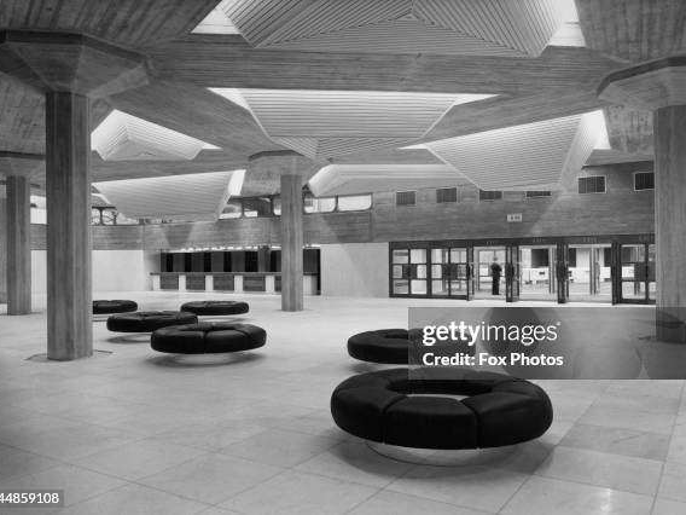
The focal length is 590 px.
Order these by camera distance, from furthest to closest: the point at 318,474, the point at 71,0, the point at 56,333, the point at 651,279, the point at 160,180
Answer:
the point at 160,180 > the point at 651,279 > the point at 56,333 > the point at 71,0 > the point at 318,474

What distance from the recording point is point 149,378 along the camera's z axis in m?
8.53

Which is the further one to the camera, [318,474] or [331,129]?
[331,129]

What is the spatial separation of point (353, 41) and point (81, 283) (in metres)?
6.21

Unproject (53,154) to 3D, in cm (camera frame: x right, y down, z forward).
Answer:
(-491, -175, 1004)

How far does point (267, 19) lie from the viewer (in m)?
8.83

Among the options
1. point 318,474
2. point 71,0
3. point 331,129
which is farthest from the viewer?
point 331,129

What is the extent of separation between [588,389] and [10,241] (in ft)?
60.7

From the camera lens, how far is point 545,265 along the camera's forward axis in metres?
28.6

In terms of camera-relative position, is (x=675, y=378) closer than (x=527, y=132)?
Yes

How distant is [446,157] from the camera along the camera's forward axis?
18.9 meters

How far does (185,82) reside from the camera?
1168 cm

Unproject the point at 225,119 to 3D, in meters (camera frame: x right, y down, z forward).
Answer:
(-2.95, -3.46, 14.81)

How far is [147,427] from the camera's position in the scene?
5.96 m

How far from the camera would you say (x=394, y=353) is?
28.0ft

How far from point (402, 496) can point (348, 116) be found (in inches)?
437

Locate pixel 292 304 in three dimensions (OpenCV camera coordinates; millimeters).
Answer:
(-1698, 1574, 20028)

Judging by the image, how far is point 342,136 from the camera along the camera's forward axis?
576 inches

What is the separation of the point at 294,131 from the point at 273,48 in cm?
425

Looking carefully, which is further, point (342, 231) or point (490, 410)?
point (342, 231)

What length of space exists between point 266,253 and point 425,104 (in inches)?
710

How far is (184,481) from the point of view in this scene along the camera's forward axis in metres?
4.42

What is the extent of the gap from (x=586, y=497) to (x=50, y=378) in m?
7.46
